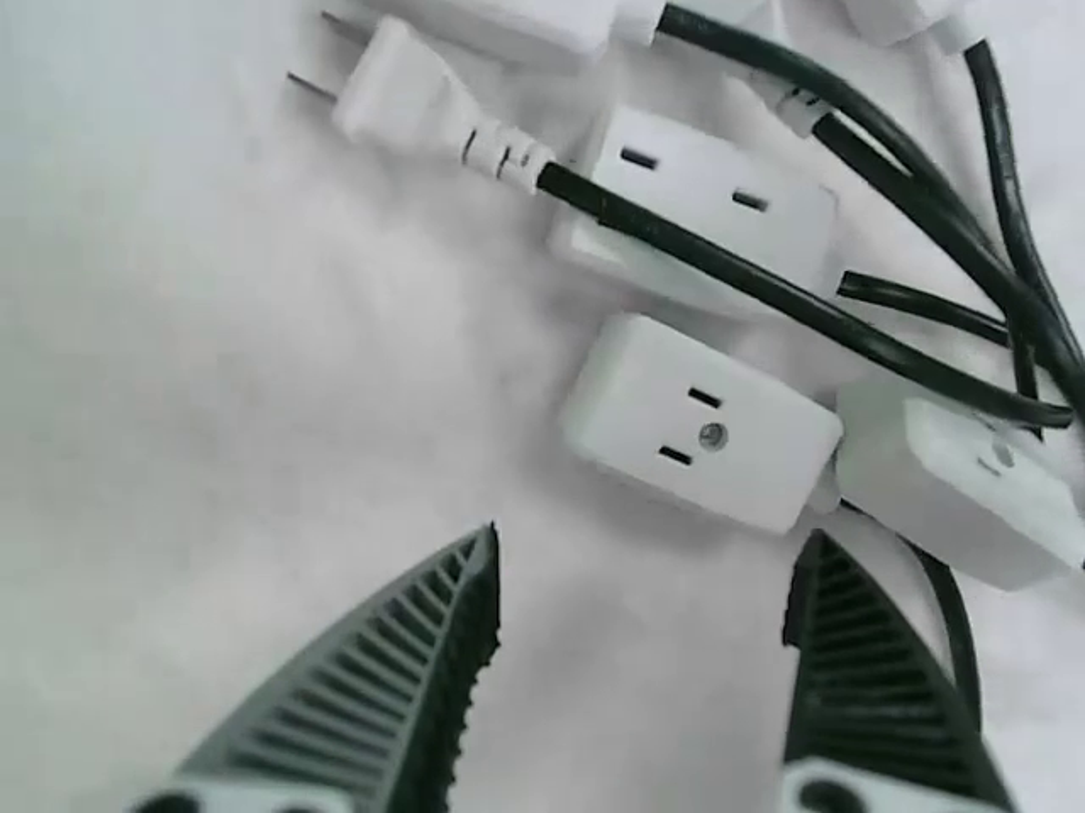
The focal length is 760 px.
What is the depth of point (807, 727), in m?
0.09
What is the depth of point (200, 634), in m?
0.16
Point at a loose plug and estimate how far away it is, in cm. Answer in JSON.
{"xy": [399, 94], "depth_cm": 14.5}
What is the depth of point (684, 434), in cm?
15.0
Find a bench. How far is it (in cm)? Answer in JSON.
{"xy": [205, 425], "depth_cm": 15.7}
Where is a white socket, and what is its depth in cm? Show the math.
Location: (695, 425)
Edges: (582, 371), (815, 485)
Span in the image = √((815 − 582)² + (485 − 371)²) = 259 px
Real span ≈ 5.2 cm
Distance = focal length × real span ÷ span in the image = 760 × 5.2 ÷ 259 = 15.3 cm
